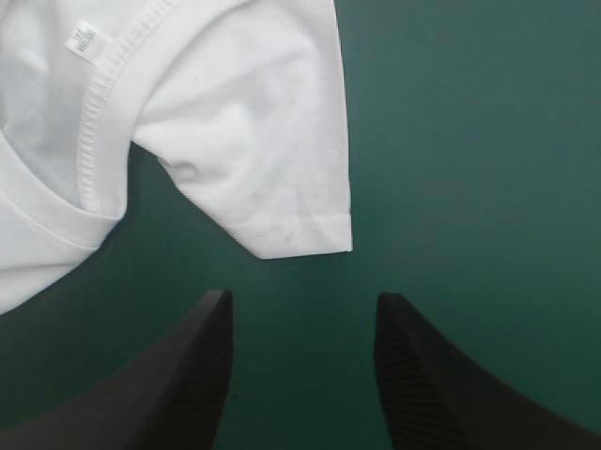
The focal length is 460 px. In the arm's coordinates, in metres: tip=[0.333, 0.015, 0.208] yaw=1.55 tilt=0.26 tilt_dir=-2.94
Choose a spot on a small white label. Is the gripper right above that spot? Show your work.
Small white label: pixel (83, 38)
Going straight down, the gripper lands at: (314, 238)
Error right in the picture ≈ -0.119 m
Error up in the picture ≈ 0.101 m
Picture right, in the arm's axes = (cos(yaw), sin(yaw)) = (cos(1.55), sin(1.55)) = (0.021, 1.000)
Picture up, in the arm's axes = (-sin(yaw), cos(yaw)) = (-1.000, 0.021)
Move = error right × picture right + error up × picture up = -0.119 × (0.021, 1.000) + 0.101 × (-1.000, 0.021) = (-0.103, -0.117) m
New position = tip + move = (0.333, 0.015) + (-0.103, -0.117) = (0.230, -0.102) m
Length of the move = √((-0.103)² + (-0.117)²) = 0.156 m
Lined up (within 0.02 m)? 0.156 ≥ 0.02, so no
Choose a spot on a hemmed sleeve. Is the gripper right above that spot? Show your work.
Hemmed sleeve: pixel (273, 141)
Going straight down, the gripper lands at: (314, 238)
Error right in the picture ≈ -0.022 m
Error up in the picture ≈ 0.051 m
Picture right, in the arm's axes = (cos(yaw), sin(yaw)) = (cos(1.55), sin(1.55)) = (0.021, 1.000)
Picture up, in the arm's axes = (-sin(yaw), cos(yaw)) = (-1.000, 0.021)
Move = error right × picture right + error up × picture up = -0.022 × (0.021, 1.000) + 0.051 × (-1.000, 0.021) = (-0.051, -0.021) m
New position = tip + move = (0.333, 0.015) + (-0.051, -0.021) = (0.282, -0.006) m
Length of the move = √((-0.051)² + (-0.021)²) = 0.055 m
Lined up (within 0.02 m)? 0.055 ≥ 0.02, so no
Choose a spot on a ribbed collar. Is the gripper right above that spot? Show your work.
Ribbed collar: pixel (104, 123)
Going straight down, the gripper lands at: (314, 238)
Error right in the picture ≈ -0.109 m
Error up in the picture ≈ 0.058 m
Picture right, in the arm's axes = (cos(yaw), sin(yaw)) = (cos(1.55), sin(1.55)) = (0.021, 1.000)
Picture up, in the arm's axes = (-sin(yaw), cos(yaw)) = (-1.000, 0.021)
Move = error right × picture right + error up × picture up = -0.109 × (0.021, 1.000) + 0.058 × (-1.000, 0.021) = (-0.060, -0.108) m
New position = tip + move = (0.333, 0.015) + (-0.060, -0.108) = (0.273, -0.093) m
Length of the move = √((-0.060)² + (-0.108)²) = 0.124 m
Lined up (within 0.02 m)? 0.124 ≥ 0.02, so no
